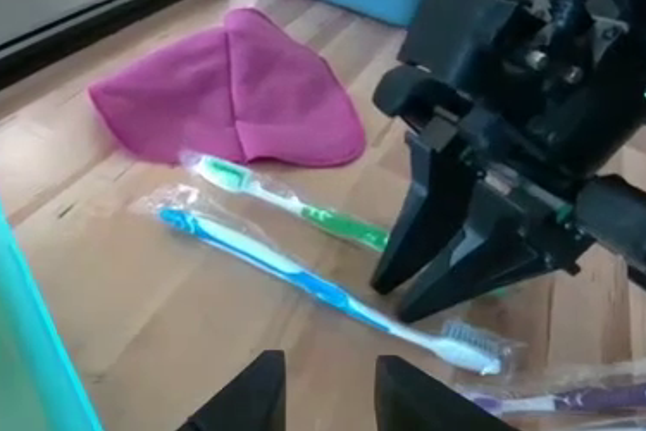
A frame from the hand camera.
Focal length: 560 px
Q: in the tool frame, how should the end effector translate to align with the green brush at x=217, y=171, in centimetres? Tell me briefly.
Roughly 4.8 centimeters left and 1.0 centimeters up.
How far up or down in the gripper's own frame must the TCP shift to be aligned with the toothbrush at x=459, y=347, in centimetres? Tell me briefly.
It's 6.3 centimeters down in the gripper's frame.
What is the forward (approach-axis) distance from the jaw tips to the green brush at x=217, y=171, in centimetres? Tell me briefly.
23.3 centimeters along the approach axis.
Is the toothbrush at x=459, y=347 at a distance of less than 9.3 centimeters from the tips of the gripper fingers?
no
